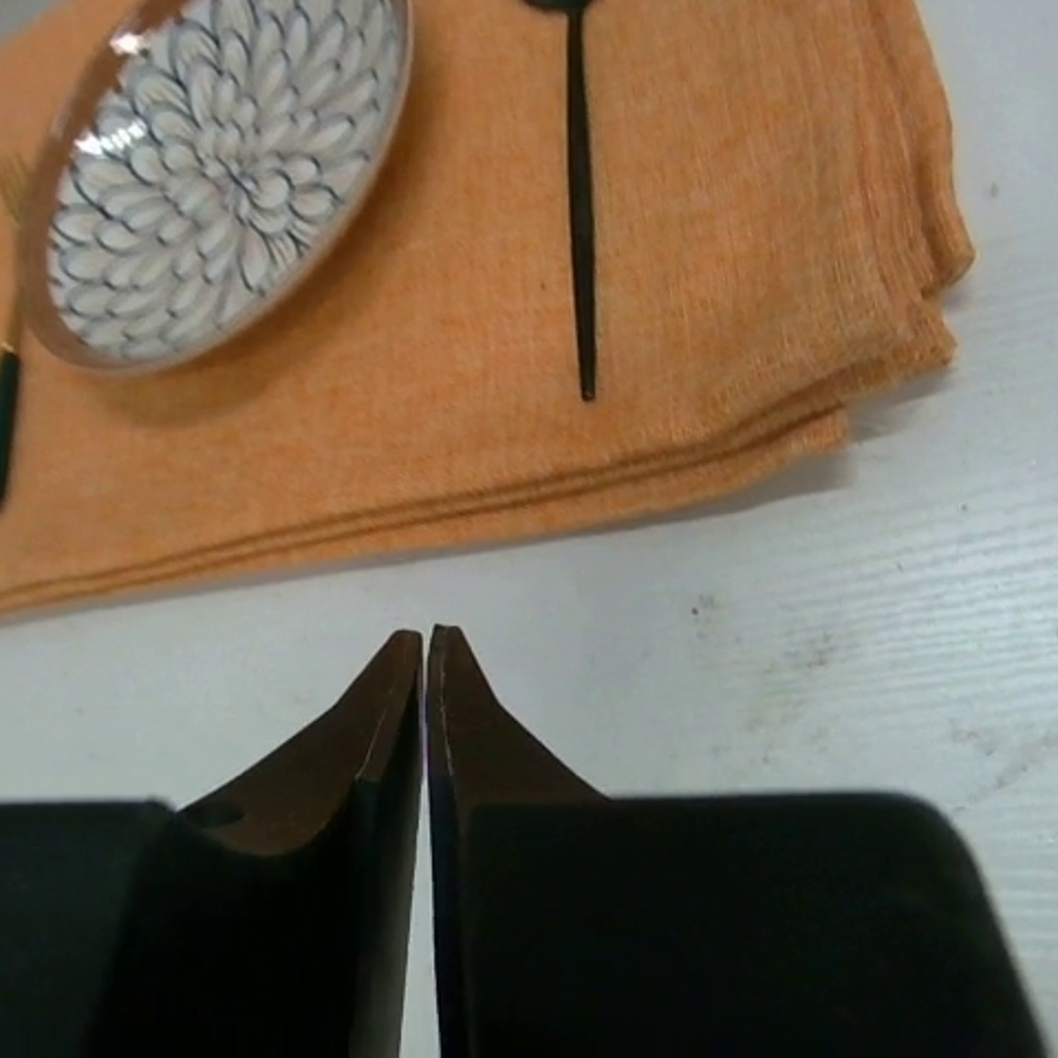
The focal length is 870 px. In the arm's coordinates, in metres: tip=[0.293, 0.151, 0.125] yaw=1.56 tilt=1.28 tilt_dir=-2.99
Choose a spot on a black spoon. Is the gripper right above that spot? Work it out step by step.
Black spoon: at (578, 126)
Going straight down, the gripper lands at: (631, 728)
Error right in the picture ≈ 0.004 m
Error up in the picture ≈ 0.194 m
Picture right, in the arm's axes = (cos(yaw), sin(yaw)) = (cos(1.56), sin(1.56)) = (0.011, 1.000)
Picture up, in the arm's axes = (-sin(yaw), cos(yaw)) = (-1.000, 0.011)
Move = error right · picture right + error up · picture up = 0.004 · (0.011, 1.000) + 0.194 · (-1.000, 0.011) = (-0.194, 0.006) m
Goal = tip + move = (0.293, 0.151) + (-0.194, 0.006) = (0.099, 0.157) m
Length of the move = √((-0.194)² + 0.006²) = 0.194 m
Lined up (within 0.02 m)? 0.194 ≥ 0.02, so no
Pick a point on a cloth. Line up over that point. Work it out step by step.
Cloth: at (402, 413)
Going straight down, the gripper lands at: (631, 728)
Error right in the picture ≈ -0.062 m
Error up in the picture ≈ 0.102 m
Picture right, in the arm's axes = (cos(yaw), sin(yaw)) = (cos(1.56), sin(1.56)) = (0.011, 1.000)
Picture up, in the arm's axes = (-sin(yaw), cos(yaw)) = (-1.000, 0.011)
Move = error right · picture right + error up · picture up = -0.062 · (0.011, 1.000) + 0.102 · (-1.000, 0.011) = (-0.103, -0.061) m
Goal = tip + move = (0.293, 0.151) + (-0.103, -0.061) = (0.190, 0.090) m
Length of the move = √((-0.103)² + (-0.061)²) = 0.120 m
Already lined up (within 0.02 m)? 0.120 ≥ 0.02, so no
